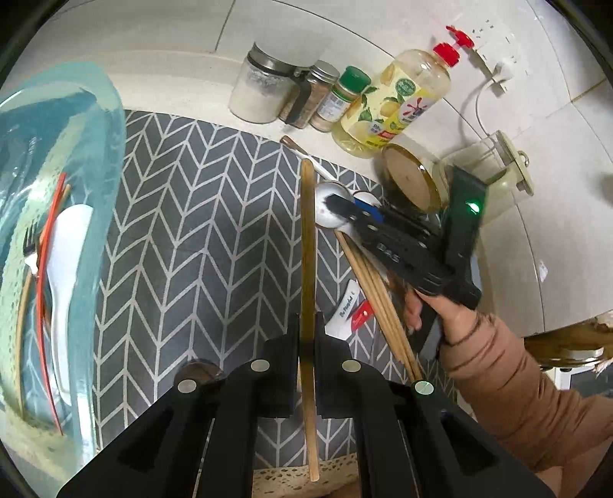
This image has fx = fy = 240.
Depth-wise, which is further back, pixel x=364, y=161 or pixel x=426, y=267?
Pixel x=364, y=161, by depth.
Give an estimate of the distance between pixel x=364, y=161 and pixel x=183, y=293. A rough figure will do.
approx 327 millimeters
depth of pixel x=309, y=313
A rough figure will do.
Looks like 101 millimeters.
